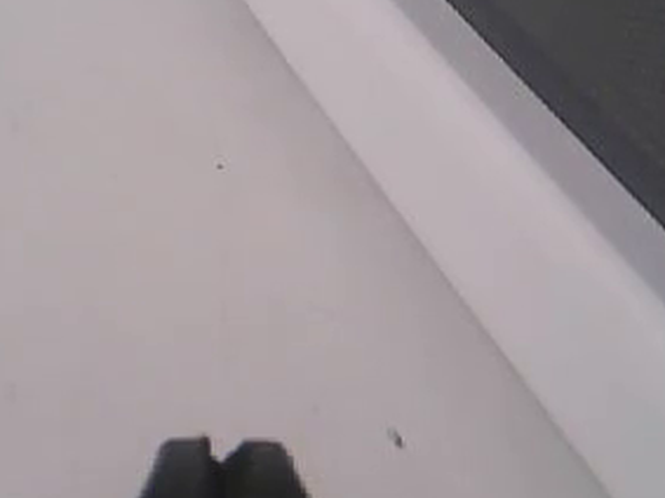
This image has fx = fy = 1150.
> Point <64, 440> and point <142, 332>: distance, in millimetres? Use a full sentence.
The direct distance between point <64, 440> and point <142, 332> works out to 35 millimetres.
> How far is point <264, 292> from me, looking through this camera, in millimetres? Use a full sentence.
Point <264, 292> lies at roughly 285 millimetres from the camera.
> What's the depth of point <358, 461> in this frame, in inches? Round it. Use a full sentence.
From the lens, point <358, 461> is about 10 inches away.
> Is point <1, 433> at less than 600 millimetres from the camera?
yes
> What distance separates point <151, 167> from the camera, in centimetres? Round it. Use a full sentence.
Point <151, 167> is at a depth of 32 centimetres.
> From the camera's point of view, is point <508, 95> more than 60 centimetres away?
no
